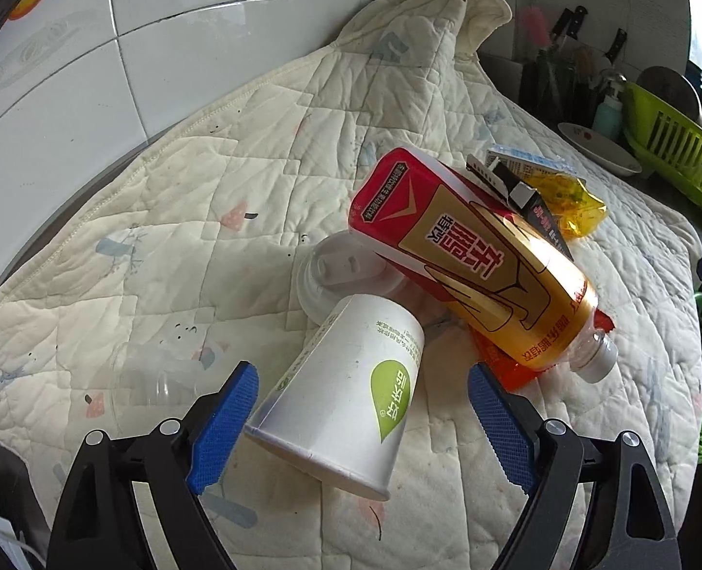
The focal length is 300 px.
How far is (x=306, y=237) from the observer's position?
0.836 ft

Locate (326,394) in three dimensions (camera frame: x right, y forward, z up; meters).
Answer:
(-0.009, 0.103, -0.039)

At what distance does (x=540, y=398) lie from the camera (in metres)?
0.149

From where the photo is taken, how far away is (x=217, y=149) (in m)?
0.227

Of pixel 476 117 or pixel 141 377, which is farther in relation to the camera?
pixel 476 117

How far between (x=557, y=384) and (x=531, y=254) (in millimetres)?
96

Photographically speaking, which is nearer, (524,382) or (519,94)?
(524,382)

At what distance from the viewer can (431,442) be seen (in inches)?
5.66

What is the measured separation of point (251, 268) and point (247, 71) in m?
0.205

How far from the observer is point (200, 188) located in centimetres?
22.9

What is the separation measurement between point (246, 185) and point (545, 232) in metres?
0.249

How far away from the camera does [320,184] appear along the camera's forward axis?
281 millimetres

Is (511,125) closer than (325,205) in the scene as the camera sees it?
No

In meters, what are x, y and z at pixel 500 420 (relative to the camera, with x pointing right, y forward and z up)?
(0.047, 0.080, -0.044)

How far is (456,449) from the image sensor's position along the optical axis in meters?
0.139

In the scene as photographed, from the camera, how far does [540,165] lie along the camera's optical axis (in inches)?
8.93

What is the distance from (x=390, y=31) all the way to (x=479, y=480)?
16.80 inches

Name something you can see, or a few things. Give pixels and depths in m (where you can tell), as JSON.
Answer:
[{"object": "clear plastic cup", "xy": [158, 384]}, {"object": "white lid", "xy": [342, 273], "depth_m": 0.204}, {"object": "yellow wrapper", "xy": [564, 205], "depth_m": 0.213}, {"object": "black box", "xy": [516, 190], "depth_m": 0.136}, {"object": "white paper cup", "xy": [346, 394], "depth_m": 0.104}, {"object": "white quilt", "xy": [216, 166], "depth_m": 0.233}]
